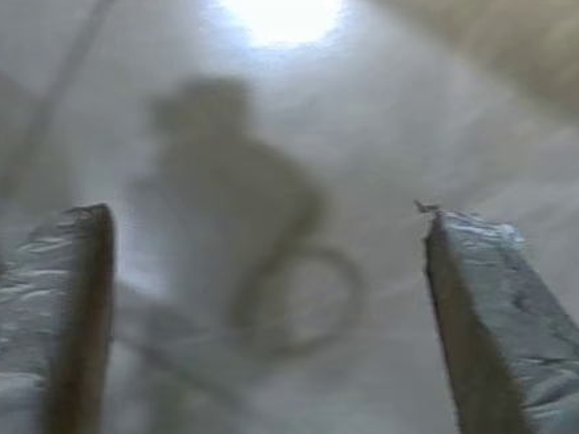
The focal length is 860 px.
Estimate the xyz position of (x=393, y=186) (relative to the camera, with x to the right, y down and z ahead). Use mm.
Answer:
(70, -20, 595)

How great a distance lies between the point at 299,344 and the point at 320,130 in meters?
0.154

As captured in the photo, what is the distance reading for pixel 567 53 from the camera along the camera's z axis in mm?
615

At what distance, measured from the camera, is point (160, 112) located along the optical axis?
584 millimetres

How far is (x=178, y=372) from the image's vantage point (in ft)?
2.036

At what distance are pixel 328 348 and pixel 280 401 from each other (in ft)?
0.183

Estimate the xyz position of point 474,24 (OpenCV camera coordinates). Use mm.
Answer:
(122, -128, 597)

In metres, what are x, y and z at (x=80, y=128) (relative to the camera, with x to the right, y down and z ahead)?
(-0.146, -0.061, 0.585)

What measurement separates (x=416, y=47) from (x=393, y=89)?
0.031 m

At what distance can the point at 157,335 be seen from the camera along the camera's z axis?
613mm

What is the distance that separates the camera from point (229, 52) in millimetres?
580

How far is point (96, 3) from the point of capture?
0.573 m

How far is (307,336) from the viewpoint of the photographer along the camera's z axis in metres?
0.614

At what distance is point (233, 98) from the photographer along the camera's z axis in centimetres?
58.3

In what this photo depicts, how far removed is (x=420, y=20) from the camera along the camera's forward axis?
58.6cm
